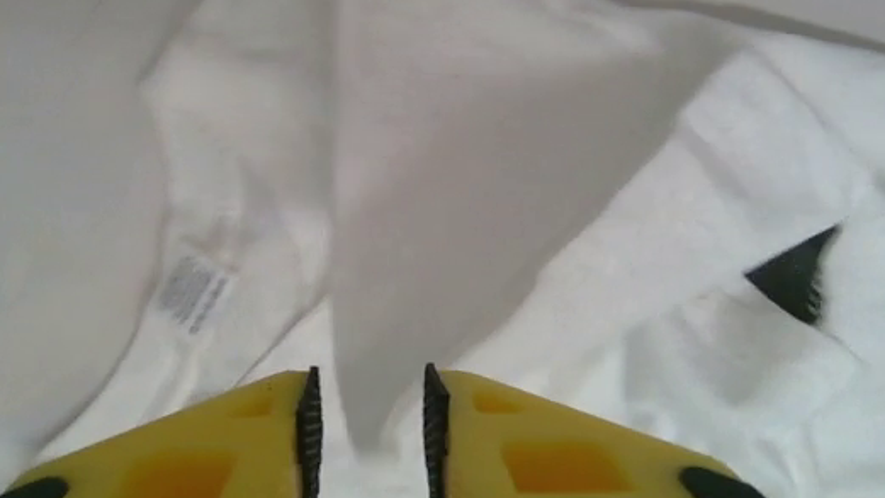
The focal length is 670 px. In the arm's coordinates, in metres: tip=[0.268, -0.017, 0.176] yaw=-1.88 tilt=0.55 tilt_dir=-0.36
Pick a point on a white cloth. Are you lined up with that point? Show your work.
White cloth: pixel (449, 157)
Going straight down, the gripper lands at: (358, 291)
Error right in the picture ≈ 0.036 m
Error up in the picture ≈ 0.050 m
Picture right, in the arm's axes = (cos(yaw), sin(yaw)) = (cos(-1.88), sin(-1.88)) = (-0.304, -0.953)
Picture up, in the arm's axes = (-sin(yaw), cos(yaw)) = (0.953, -0.304)
Move = error right · picture right + error up · picture up = 0.036 · (-0.304, -0.953) + 0.050 · (0.953, -0.304) = (0.037, -0.050) m
New position = tip + move = (0.268, -0.017) + (0.037, -0.050) = (0.305, -0.067) m
Distance to move = √(0.037² + (-0.050)²) = 0.062 m
Lined up (within 0.02 m)? 0.062 ≥ 0.02, so no
